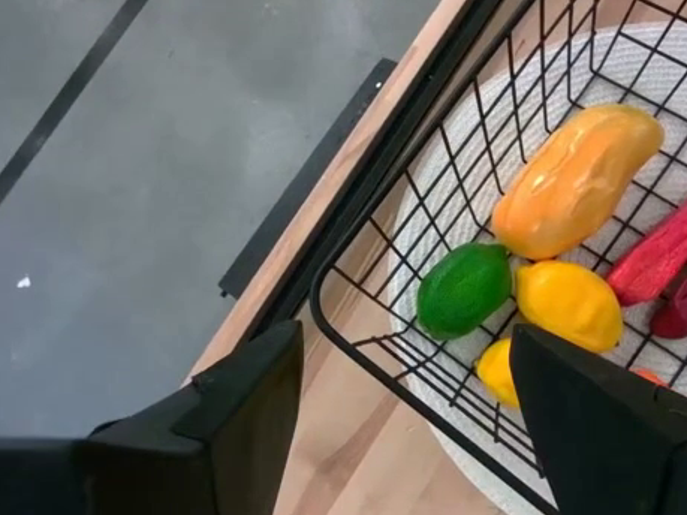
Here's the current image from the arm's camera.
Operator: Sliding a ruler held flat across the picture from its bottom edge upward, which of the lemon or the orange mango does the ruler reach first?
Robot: the lemon
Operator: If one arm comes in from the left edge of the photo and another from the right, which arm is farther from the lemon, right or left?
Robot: left
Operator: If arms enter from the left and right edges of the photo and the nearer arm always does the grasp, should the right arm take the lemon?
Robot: yes
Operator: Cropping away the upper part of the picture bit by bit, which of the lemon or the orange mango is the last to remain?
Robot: the lemon
